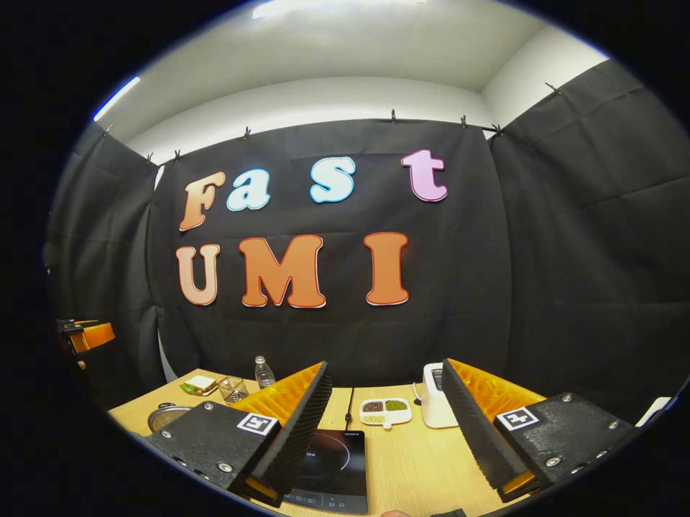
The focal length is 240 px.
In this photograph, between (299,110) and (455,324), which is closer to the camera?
(455,324)

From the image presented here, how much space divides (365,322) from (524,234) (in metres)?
0.782

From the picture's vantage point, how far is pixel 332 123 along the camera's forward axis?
97.9 centimetres

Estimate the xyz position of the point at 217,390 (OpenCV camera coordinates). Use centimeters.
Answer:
(-53.6, 57.2, 66.2)

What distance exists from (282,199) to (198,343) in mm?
892

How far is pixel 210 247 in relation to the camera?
93.0 cm

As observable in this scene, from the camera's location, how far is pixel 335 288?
884 millimetres

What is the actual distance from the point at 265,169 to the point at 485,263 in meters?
1.093

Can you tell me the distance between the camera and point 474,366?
770 millimetres

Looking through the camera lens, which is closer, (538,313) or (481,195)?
(538,313)

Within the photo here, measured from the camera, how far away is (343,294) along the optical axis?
879 mm

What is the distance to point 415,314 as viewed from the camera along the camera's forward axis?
2.764 ft

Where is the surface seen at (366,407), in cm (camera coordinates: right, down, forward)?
(4.8, 54.3, 59.4)

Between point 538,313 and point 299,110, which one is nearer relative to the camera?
point 538,313

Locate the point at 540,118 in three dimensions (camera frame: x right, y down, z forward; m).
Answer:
(0.813, -0.732, 0.535)

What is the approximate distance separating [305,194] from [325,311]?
54.9 centimetres

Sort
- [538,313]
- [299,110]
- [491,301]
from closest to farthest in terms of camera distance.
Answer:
[538,313] → [491,301] → [299,110]

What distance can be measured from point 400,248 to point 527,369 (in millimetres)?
795

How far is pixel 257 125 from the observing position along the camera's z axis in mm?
1063

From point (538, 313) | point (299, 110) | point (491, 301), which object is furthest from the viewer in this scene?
point (299, 110)

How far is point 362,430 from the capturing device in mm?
477

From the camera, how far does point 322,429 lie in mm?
469

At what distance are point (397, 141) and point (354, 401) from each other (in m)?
1.237
